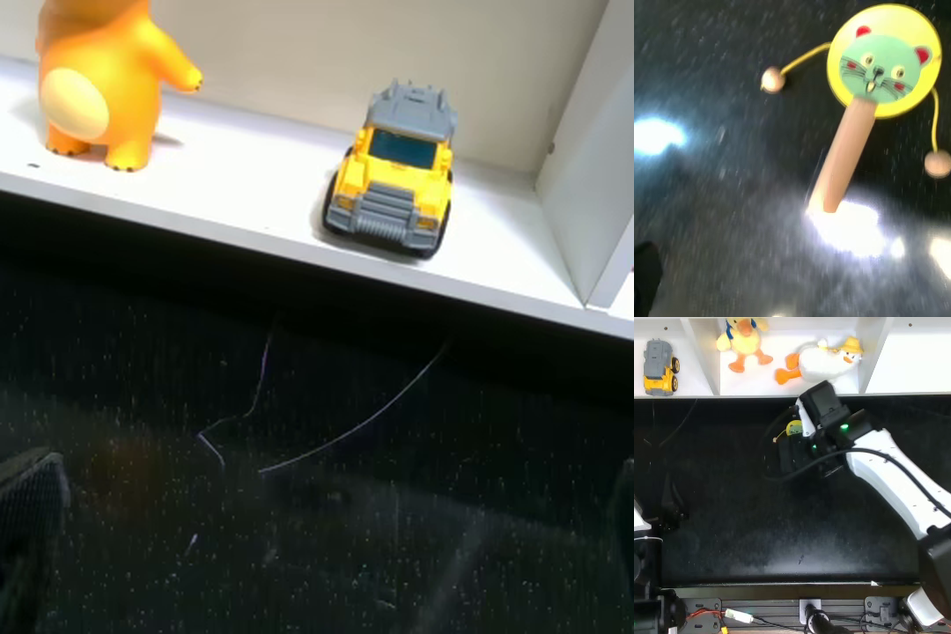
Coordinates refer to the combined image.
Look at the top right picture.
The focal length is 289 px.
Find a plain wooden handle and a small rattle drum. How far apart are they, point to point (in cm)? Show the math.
Plain wooden handle: pixel (839, 167), depth ≈ 13.8 cm
Small rattle drum: pixel (875, 79), depth ≈ 13.1 cm
Difference in the image plane ≈ 4.3 cm
Depth difference = 13.8 − 13.1 = 0.7 cm
Distance = √(difference in the image plane² + depth difference²) = √(4.3² + 0.7²) = 4.4 cm
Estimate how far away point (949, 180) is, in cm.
14.0
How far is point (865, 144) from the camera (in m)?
0.138
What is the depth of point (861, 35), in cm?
12.8
